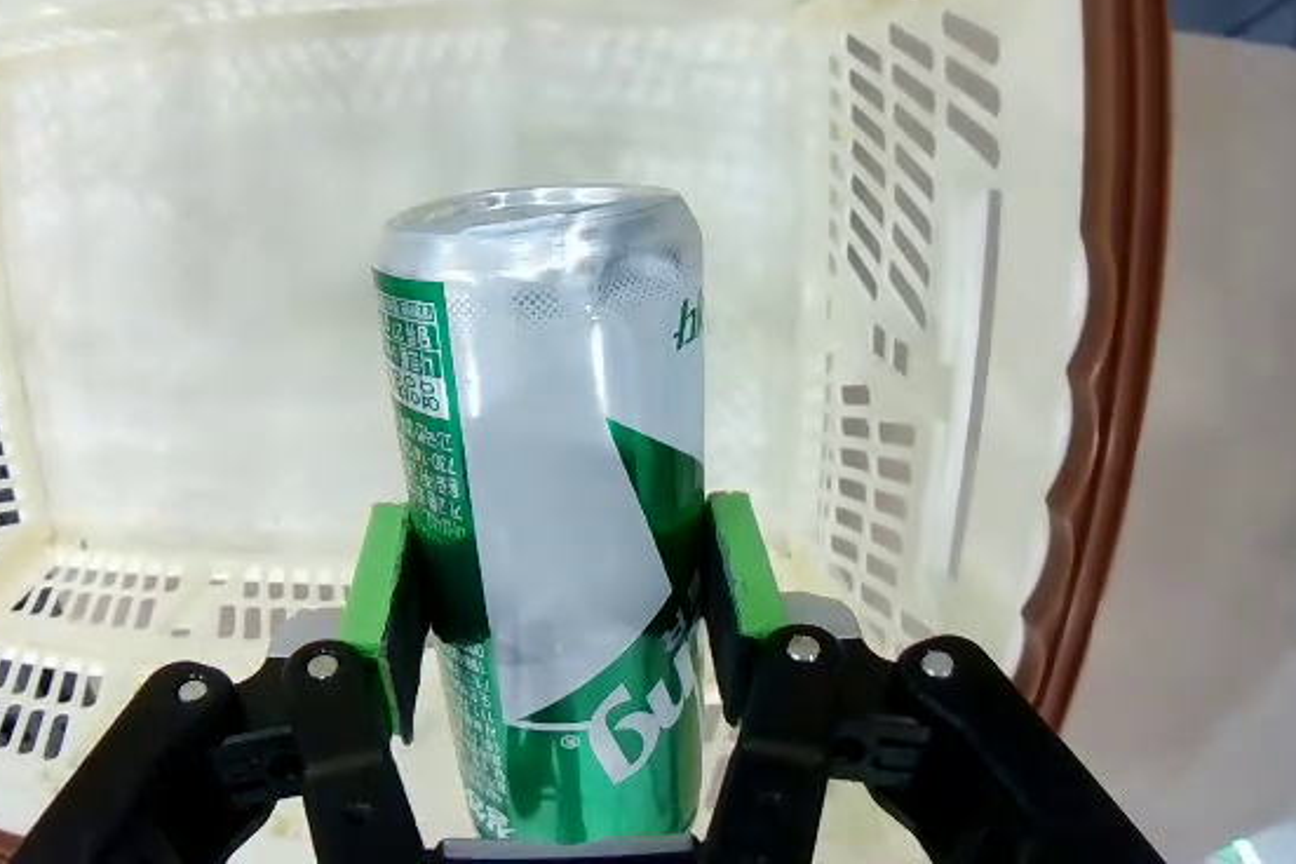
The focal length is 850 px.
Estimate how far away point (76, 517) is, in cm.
36.6
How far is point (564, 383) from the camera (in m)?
0.115
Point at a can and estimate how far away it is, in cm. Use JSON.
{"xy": [543, 306], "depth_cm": 11.3}
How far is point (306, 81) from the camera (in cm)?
31.9
